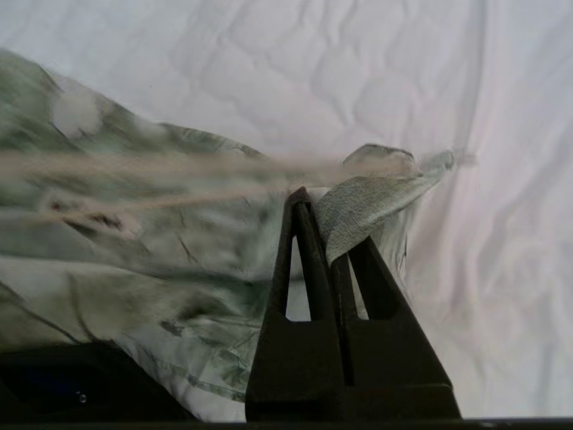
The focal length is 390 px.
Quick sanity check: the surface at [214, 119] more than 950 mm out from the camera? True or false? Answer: False
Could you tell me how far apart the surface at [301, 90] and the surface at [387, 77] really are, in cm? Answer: 9.3 cm
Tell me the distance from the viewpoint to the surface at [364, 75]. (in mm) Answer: 393 mm
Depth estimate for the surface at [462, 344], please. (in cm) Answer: 36.0 cm
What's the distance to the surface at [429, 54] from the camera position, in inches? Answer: 14.4 in
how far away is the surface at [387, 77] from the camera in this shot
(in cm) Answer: 38.3 cm
